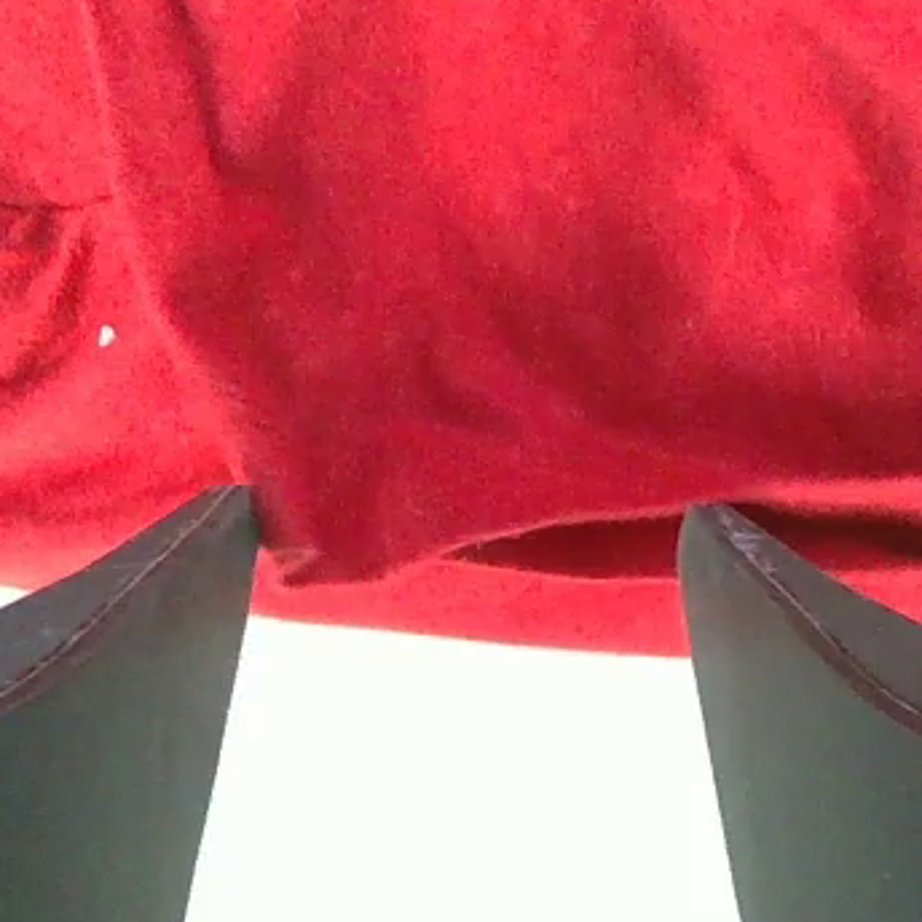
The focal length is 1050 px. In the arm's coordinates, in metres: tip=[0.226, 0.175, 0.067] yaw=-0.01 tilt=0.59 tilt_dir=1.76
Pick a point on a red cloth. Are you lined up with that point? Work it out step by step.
Red cloth: at (545, 151)
Going straight down, the gripper lands at: (494, 433)
Error right in the picture ≈ 0.008 m
Error up in the picture ≈ 0.049 m
Picture right, in the arm's axes = (cos(yaw), sin(yaw)) = (cos(-0.01), sin(-0.01)) = (1.000, -0.010)
Picture up, in the arm's axes = (-sin(yaw), cos(yaw)) = (0.010, 1.000)
Move = error right · picture right + error up · picture up = 0.008 · (1.000, -0.010) + 0.049 · (0.010, 1.000) = (0.008, 0.049) m
Target = tip + move = (0.226, 0.175) + (0.008, 0.049) = (0.234, 0.224) m
Length of the move = √(0.008² + 0.049²) = 0.050 m
Lined up (within 0.02 m)? 0.050 ≥ 0.02, so no
